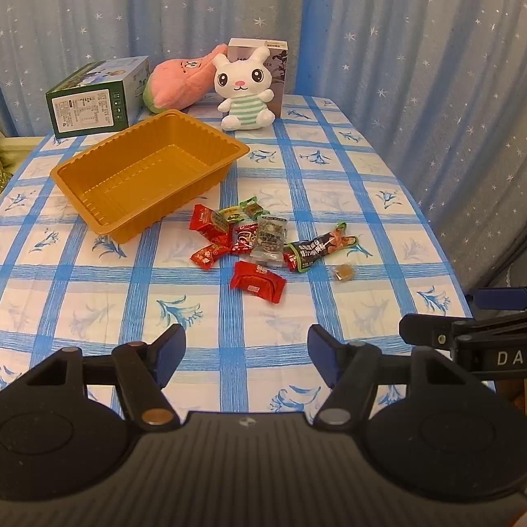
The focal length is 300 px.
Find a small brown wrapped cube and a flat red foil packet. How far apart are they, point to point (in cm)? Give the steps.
Small brown wrapped cube: at (343, 271), depth ≈ 39.0 cm
Flat red foil packet: at (257, 281), depth ≈ 36.0 cm
Gap in the image plane ≈ 11.6 cm
Depth gap = 39.0 - 36.0 = 3.0 cm
Straight-line distance = √(gap in the image plane² + depth gap²) = √(11.6² + 3.0²) = 12.0 cm
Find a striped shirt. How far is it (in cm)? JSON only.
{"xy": [247, 112], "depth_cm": 58.9}
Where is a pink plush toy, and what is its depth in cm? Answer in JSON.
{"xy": [180, 83], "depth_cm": 60.7}
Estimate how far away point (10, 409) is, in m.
0.049
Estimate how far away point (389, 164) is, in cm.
89.7
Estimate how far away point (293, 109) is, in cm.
73.4
